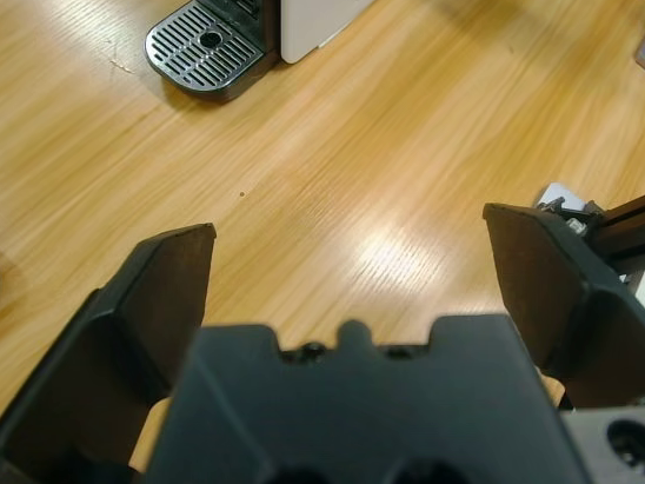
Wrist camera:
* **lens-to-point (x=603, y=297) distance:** 2.7 in
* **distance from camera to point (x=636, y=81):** 16.2 in
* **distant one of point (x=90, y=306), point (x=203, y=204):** point (x=203, y=204)
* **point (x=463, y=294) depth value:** 11.8 in
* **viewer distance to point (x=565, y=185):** 13.8 in
